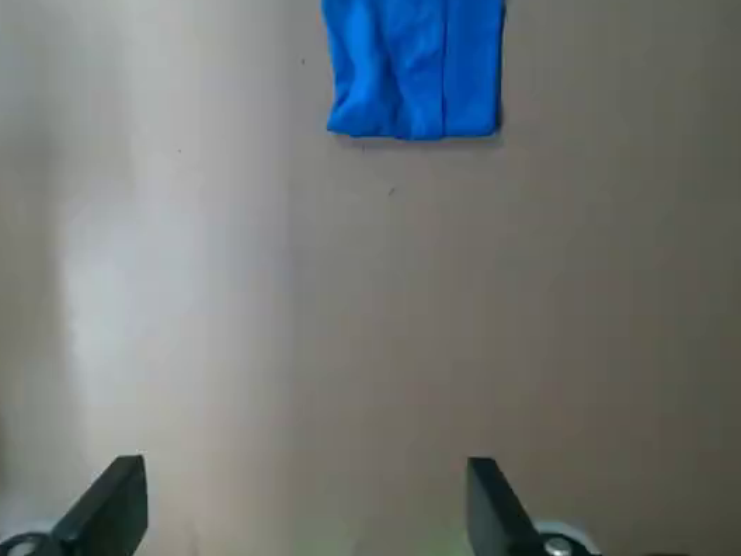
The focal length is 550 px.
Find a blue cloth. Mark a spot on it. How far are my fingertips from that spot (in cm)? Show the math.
Where the fingertips would meet: at (310, 462), depth ~ 15.6 cm
Blue cloth: at (414, 44), depth ~ 52.8 cm
Forward = object depth - fingertip depth = 52.8 - 15.6 = 37.2 cm
Right of the fingertips ~ 8.1 cm
Down from the fingertips ~ -27.7 cm
Straight-line distance = sqrt(forward**2 + right**2 + down**2) = sqrt(37.2**2 + 8.1**2 + (-27.7)**2) = 47.1 cm
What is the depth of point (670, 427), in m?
0.628
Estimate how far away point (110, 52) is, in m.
0.543
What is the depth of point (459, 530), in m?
0.668
